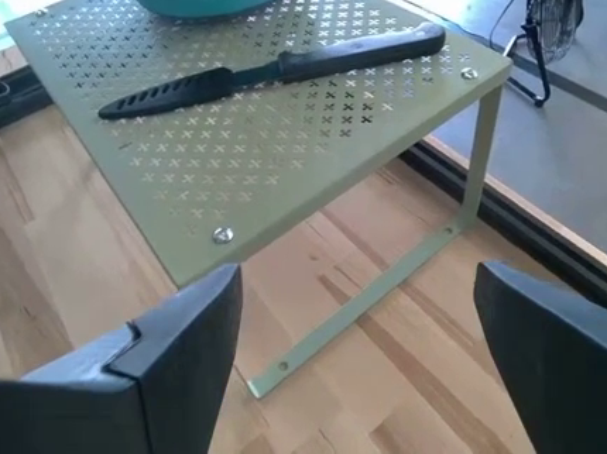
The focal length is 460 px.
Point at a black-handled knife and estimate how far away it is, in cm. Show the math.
Position in the image: (369, 51)
Edges: (100, 109), (444, 34)
Span in pixels = sqrt((444 - 100)**2 + (109 - 34)**2) = 352 px
True span ~ 21.4 cm
Distance = focal length * true span / span in pixels = 460 * 21.4 / 352 = 28.0 cm
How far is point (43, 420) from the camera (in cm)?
4.0
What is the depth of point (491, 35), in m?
2.002
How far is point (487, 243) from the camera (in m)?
0.372
